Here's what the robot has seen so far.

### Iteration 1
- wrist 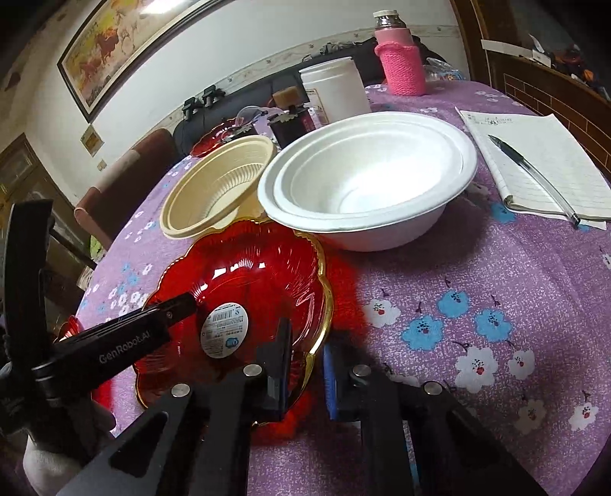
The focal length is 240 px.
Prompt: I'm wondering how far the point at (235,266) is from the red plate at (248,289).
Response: 2.5 centimetres.

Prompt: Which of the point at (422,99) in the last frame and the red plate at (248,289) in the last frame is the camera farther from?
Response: The point at (422,99) in the last frame.

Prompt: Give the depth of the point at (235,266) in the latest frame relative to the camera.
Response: 18.4 centimetres.


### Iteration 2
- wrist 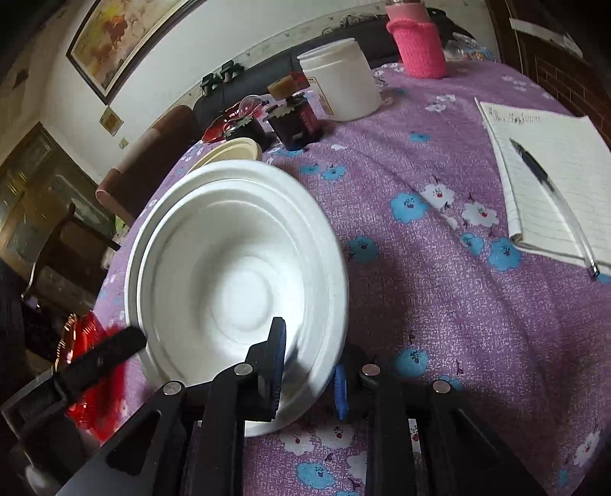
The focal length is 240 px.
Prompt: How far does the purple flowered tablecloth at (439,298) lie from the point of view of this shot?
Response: 11.3 centimetres.

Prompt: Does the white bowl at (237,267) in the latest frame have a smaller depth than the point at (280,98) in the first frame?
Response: Yep.

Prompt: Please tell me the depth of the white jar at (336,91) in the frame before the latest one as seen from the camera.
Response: 25.1 centimetres.

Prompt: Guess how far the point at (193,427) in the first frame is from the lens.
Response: 5.6 centimetres.

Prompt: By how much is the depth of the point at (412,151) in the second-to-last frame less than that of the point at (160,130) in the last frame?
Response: 107.2 centimetres.

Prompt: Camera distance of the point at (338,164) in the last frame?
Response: 21.3 centimetres.

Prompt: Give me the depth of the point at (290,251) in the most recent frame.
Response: 12.5 centimetres.

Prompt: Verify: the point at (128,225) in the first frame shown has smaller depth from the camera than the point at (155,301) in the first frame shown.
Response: Nope.

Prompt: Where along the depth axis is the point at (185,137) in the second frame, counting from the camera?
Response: 141.3 centimetres.

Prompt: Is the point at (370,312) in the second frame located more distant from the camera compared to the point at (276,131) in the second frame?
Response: Nope.

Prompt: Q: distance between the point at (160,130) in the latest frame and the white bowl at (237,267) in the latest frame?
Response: 170.7 centimetres.

